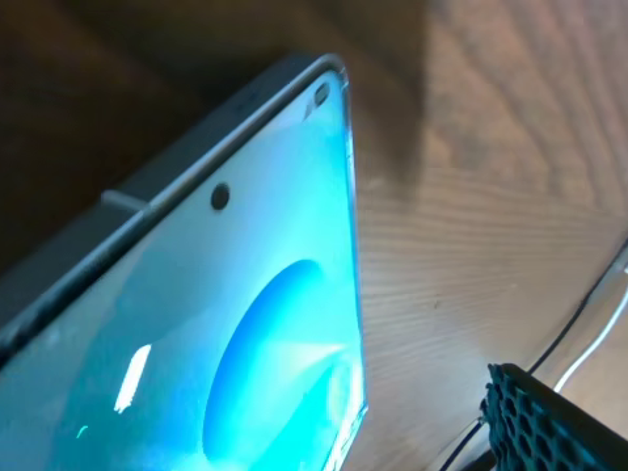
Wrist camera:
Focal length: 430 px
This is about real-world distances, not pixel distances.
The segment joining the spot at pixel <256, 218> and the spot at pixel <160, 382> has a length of 1.1 in.
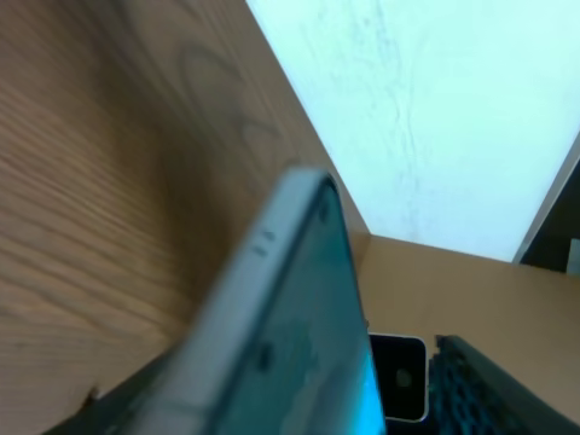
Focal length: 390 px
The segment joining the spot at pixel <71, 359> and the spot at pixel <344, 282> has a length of 13.0 in.
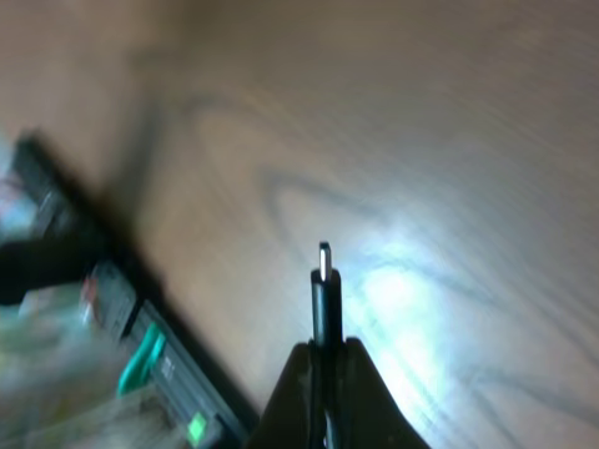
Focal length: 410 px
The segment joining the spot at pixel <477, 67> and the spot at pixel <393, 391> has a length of 8.1 in.
